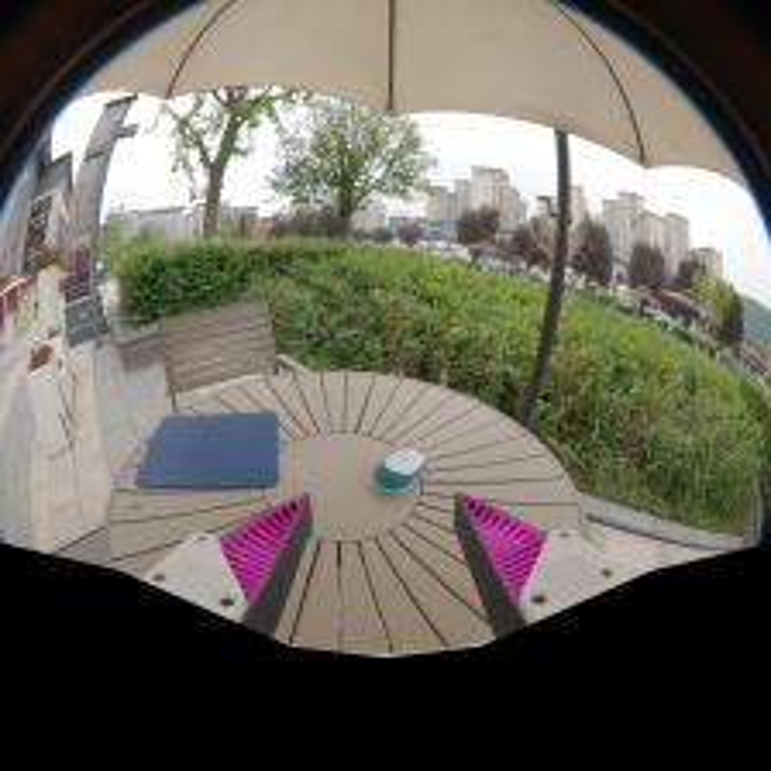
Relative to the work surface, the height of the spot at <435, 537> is 0 centimeters.
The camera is 32 centimeters above the work surface.
